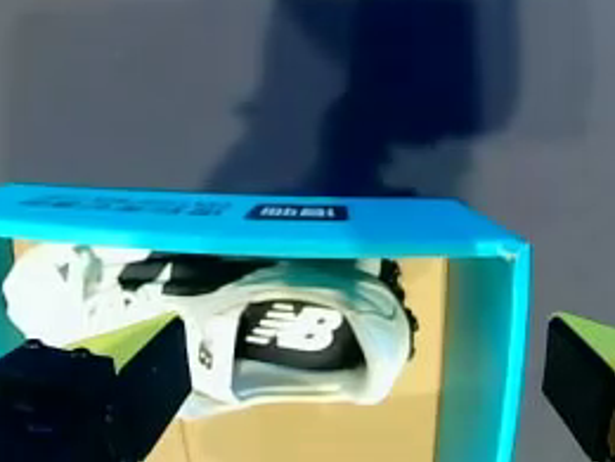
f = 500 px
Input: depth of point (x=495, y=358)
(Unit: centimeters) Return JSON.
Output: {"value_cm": 24.8}
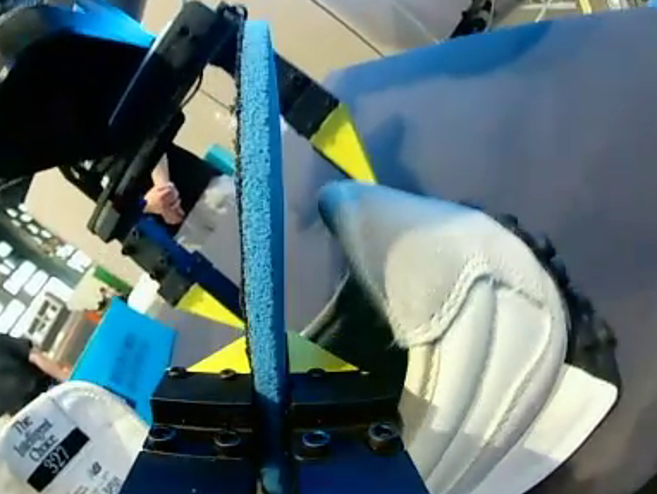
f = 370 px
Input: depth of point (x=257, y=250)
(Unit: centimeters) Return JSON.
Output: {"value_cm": 7.2}
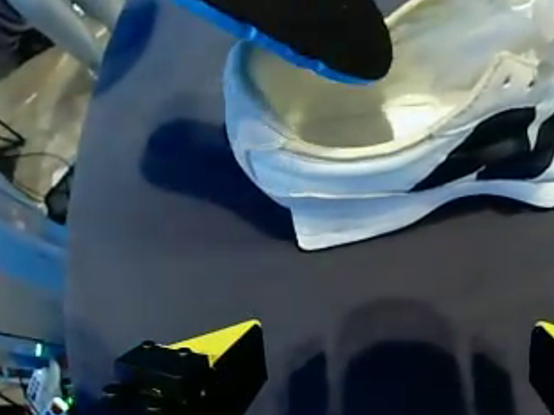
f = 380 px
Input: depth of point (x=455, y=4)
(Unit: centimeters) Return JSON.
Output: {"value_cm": 14.2}
